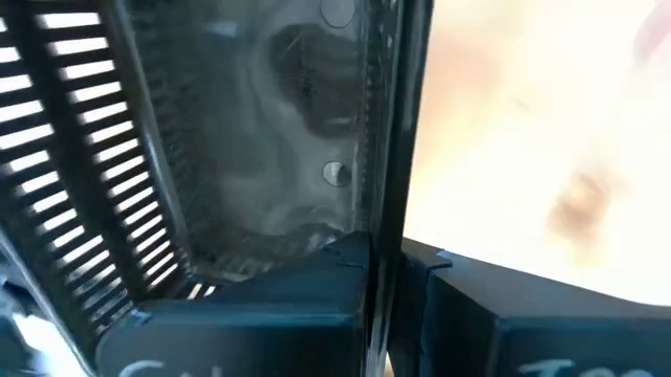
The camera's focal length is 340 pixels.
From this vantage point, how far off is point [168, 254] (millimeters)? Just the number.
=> 220
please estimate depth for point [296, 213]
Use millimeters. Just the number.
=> 217
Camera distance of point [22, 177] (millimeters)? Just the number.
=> 148
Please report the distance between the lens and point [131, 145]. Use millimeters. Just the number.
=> 194
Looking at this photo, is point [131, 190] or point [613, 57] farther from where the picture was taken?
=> point [131, 190]
